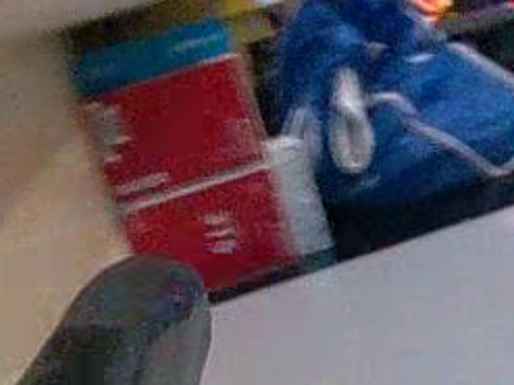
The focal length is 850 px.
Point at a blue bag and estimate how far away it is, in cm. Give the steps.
Location: (408, 117)
Opposite edges: (282, 41), (482, 180)
Size in the image = √((482 - 282)² + (180 - 41)²) = 244 px
True size ≈ 25.6 cm
Depth = focal length · true size / size in the image = 850 · 25.6 / 244 = 89.2 cm
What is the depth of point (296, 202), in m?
0.815
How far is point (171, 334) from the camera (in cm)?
8.2
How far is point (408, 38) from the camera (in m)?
0.899
